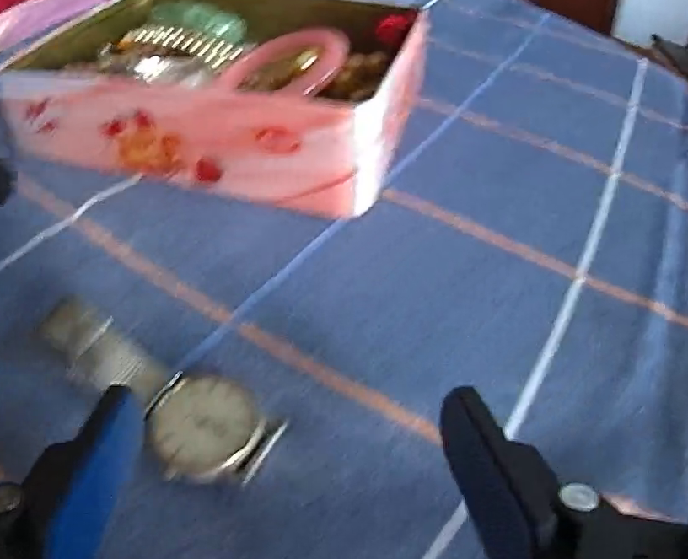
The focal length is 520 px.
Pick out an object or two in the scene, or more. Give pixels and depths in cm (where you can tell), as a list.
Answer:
- tin [216,141]: 19.1 cm
- watch [209,428]: 12.5 cm
- ribbed silver band [99,348]
- cloth [595,209]: 21.4 cm

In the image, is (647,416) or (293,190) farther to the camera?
(293,190)

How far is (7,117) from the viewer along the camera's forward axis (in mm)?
213

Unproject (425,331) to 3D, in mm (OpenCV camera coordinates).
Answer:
(26, 17, 165)

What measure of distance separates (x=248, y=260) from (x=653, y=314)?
153mm

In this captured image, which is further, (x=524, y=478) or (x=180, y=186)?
(x=180, y=186)

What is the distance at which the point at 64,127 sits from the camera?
20.7 cm

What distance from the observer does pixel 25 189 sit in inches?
8.11

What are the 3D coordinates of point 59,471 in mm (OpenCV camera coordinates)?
(-48, 34, 75)

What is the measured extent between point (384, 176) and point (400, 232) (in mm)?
36

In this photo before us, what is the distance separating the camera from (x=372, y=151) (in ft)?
0.618

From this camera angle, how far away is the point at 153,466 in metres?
0.124

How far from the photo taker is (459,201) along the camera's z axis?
0.702ft

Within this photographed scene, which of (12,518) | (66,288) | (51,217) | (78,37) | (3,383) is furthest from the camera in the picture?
(78,37)

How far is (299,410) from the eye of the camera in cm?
14.3

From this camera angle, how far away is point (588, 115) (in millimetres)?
274

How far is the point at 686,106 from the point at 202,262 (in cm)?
33.5

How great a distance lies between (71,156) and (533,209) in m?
0.214
